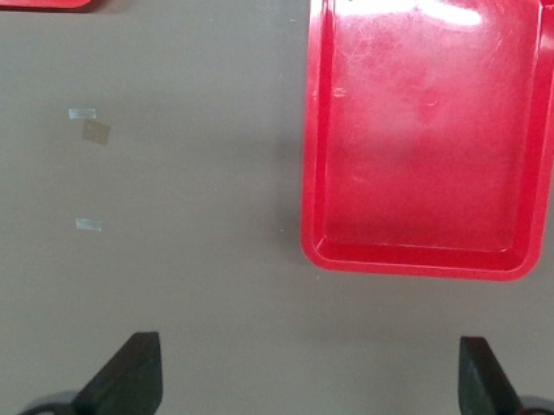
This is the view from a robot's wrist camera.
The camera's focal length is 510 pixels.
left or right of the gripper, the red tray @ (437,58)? Should be right.
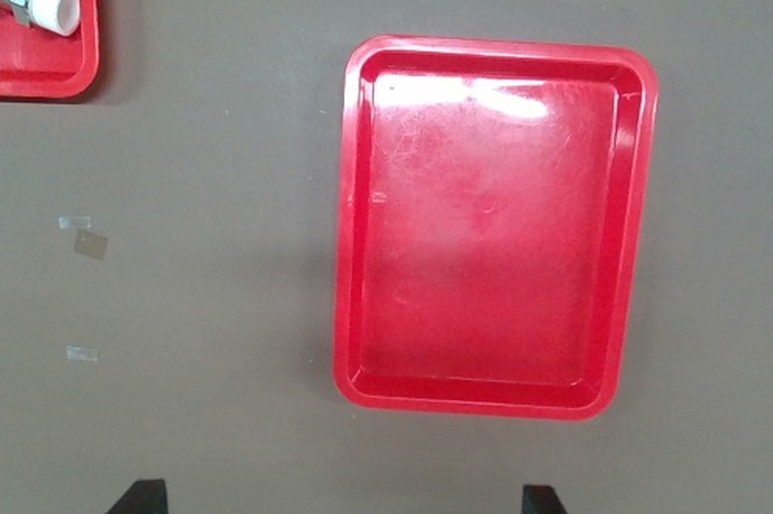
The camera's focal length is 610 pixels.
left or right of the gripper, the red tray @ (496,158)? Should be right.
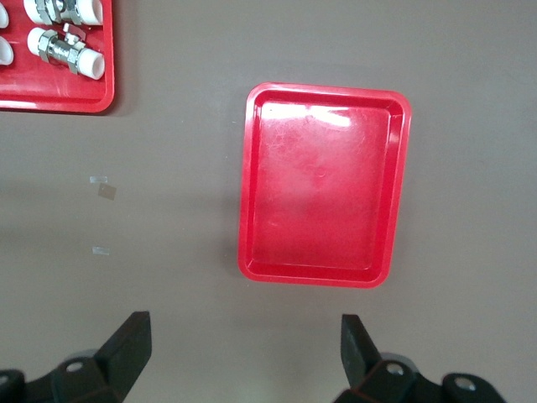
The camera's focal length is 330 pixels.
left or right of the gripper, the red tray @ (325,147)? Should be right.
